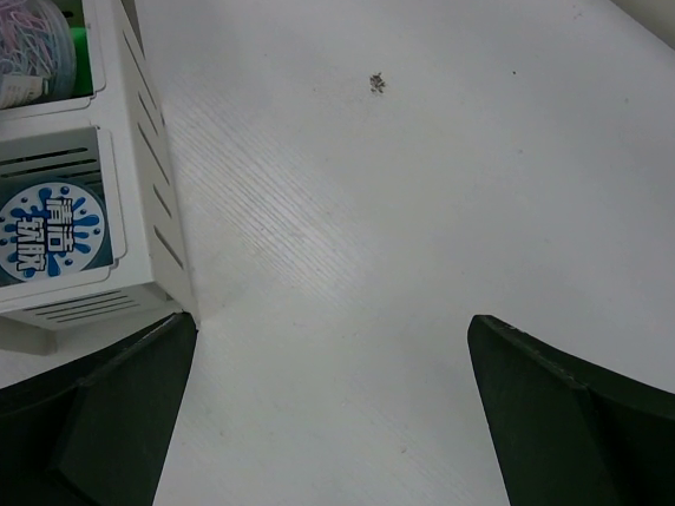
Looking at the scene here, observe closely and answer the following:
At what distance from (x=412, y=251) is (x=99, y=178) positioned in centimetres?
22.9

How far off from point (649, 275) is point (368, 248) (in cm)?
24.3

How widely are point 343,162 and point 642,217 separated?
26.9cm

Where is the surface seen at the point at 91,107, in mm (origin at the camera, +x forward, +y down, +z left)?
(231, -73, 124)

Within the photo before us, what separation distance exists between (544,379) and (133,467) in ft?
0.305

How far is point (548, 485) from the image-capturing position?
9.4cm

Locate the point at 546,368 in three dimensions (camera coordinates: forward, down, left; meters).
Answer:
(0.095, 0.024, -0.043)

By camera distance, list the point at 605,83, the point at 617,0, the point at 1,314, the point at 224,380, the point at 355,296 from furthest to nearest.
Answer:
the point at 617,0 > the point at 605,83 > the point at 355,296 > the point at 224,380 > the point at 1,314

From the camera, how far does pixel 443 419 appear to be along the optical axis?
337mm

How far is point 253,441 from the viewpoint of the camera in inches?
12.41

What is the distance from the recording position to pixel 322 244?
364mm

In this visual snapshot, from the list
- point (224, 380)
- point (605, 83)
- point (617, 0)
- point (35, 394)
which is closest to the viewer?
point (35, 394)

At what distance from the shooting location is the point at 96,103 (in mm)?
232

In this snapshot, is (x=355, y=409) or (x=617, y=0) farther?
(x=617, y=0)

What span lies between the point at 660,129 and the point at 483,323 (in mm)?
428

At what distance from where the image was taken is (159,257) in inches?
9.28

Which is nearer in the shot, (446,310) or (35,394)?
(35,394)

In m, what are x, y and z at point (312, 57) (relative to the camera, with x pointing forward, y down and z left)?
(0.413, -0.174, 0.023)

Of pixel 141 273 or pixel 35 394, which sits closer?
pixel 35 394

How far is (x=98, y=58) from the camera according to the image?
0.784 ft

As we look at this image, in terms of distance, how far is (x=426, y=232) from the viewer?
1.242 ft

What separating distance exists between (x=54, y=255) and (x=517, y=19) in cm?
45.5

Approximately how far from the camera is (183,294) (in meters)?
0.288
